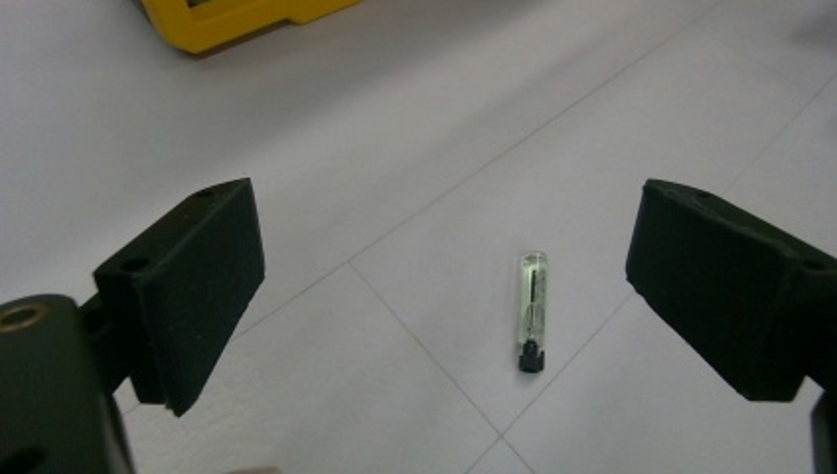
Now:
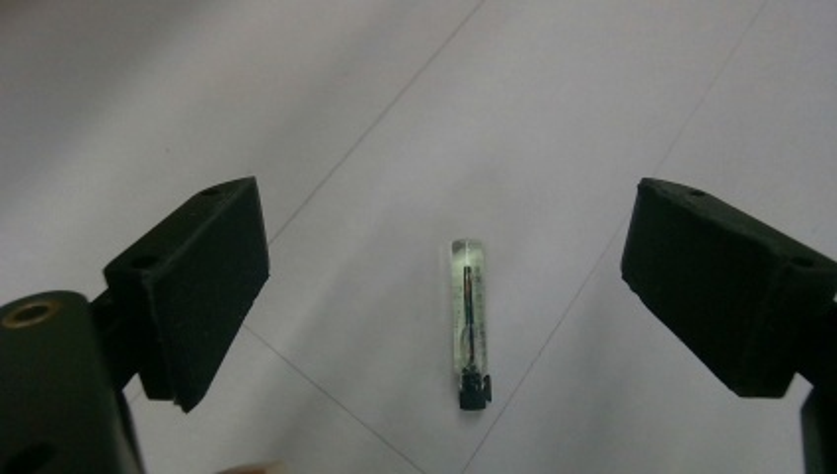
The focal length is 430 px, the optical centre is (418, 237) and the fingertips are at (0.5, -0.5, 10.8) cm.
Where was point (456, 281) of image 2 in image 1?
[525, 280]
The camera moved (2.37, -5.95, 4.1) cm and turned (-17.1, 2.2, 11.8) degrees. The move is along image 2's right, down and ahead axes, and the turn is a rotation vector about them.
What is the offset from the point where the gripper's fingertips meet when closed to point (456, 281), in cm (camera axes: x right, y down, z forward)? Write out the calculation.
In image 1: (525, 280)
Lens distortion: small
With the camera's turn undone = (525, 280) rotated by (17.1, -2.2, -11.8) degrees = (503, 130)
Parallax in y = 130 − 281 = -151 px
Pixels from centre = 130 − 237 = -107 px
Depth = (focal length × move down − pixels from centre × move ahead) / parallax = (430 × (-5.95) − (-107) × 4.1) / (-151) = (-2558.5 − (-438.7)) / (-151) = -2119.8 / (-151) = 14.0 cm
Right of the camera = (x − centre x) × depth / focal length = (456 − 418) × 14.0 / 430 = 1.2 cm
Down from the camera = (y − centre y) × depth / focal length = (281 − 237) × 14.0 / 430 = 1.4 cm
From the fingertips = (right, down, depth) − fingertips = (1.2, 1.4, 14.0) − (0.5, -0.5, 10.8) = (0.7, 1.9, 3.2) cm
Between the fingers? no
